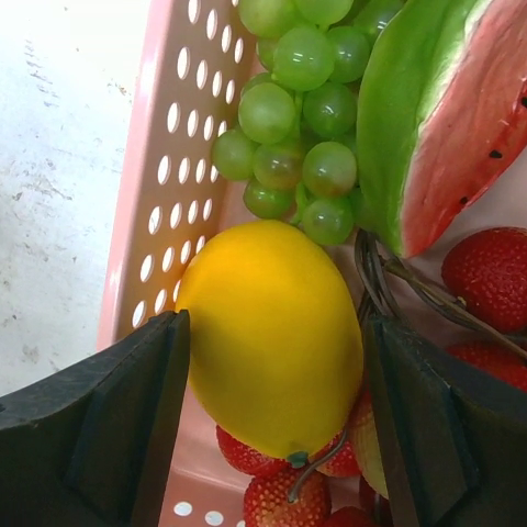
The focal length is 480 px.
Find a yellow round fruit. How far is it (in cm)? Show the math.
Pixel: (265, 296)
Edge pixels: (250, 223), (294, 458)
Apparent size = √((294 − 250)² + (458 − 223)²) = 239 px
Actual size ≈ 7.6 cm
Distance = focal length × actual size ÷ apparent size = 480 × 7.6 ÷ 239 = 15.3 cm
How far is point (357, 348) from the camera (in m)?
0.153
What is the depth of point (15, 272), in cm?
22.5
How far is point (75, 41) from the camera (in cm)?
20.2
